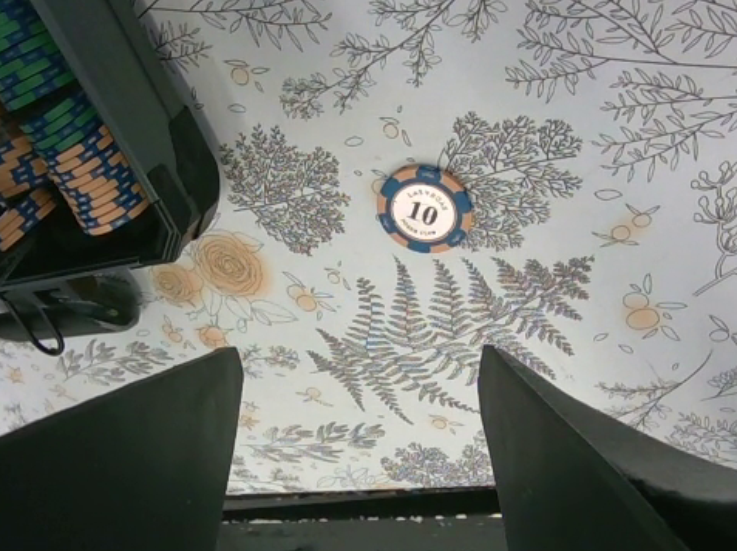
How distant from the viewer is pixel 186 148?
0.797 ft

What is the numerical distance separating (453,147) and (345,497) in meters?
0.265

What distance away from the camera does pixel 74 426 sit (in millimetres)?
76

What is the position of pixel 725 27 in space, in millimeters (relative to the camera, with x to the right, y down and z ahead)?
(109, -76, 185)

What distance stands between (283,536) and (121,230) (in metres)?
0.298

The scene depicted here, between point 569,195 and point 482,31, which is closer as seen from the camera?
point 482,31

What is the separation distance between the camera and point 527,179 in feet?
0.765

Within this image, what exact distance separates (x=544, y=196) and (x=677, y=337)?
0.086 metres

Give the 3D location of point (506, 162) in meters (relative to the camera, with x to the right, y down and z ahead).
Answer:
(0.052, -0.043, 0.231)

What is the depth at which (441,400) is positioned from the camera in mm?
319

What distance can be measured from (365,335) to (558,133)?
0.139m

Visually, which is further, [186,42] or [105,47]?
[186,42]

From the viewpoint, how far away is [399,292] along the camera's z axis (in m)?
0.284

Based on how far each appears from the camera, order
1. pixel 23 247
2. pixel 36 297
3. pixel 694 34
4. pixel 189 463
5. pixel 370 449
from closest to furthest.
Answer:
pixel 189 463 → pixel 694 34 → pixel 23 247 → pixel 36 297 → pixel 370 449

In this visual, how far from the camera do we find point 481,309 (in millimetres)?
276

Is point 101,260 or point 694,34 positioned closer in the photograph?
point 694,34

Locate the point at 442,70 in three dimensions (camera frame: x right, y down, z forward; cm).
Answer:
(2.7, -7.3, 21.8)

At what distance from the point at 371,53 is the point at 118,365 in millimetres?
272

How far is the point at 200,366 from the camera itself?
0.402 ft

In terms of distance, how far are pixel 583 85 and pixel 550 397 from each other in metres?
0.138

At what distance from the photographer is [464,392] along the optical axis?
0.311 meters

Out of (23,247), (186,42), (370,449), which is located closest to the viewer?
(186,42)

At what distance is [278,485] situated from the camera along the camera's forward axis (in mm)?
419
